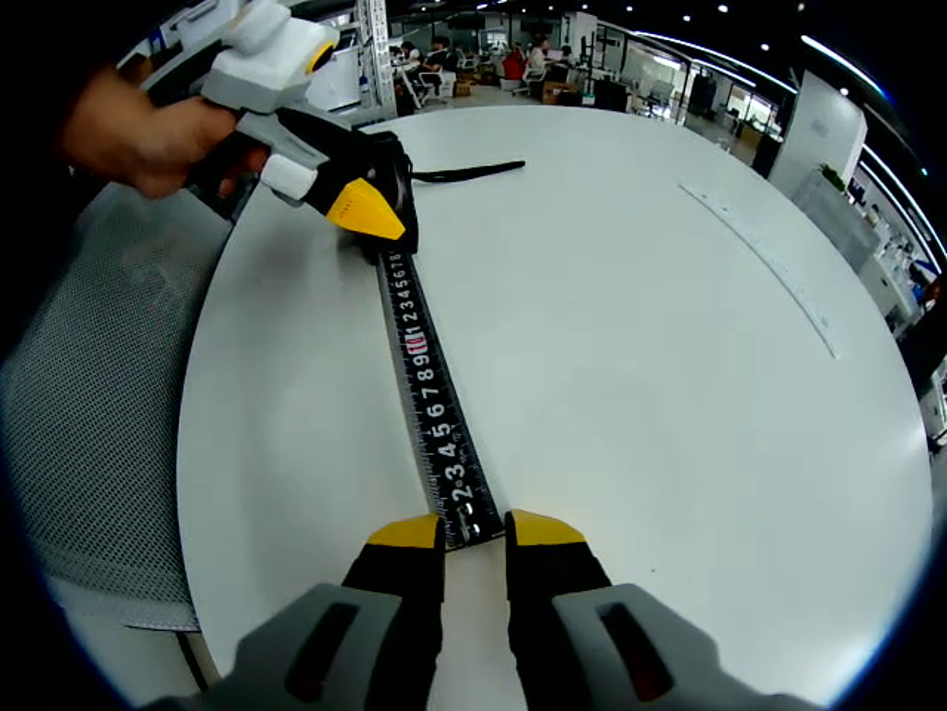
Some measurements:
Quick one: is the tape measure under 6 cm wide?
Yes.
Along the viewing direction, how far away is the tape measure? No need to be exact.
About 12 cm.
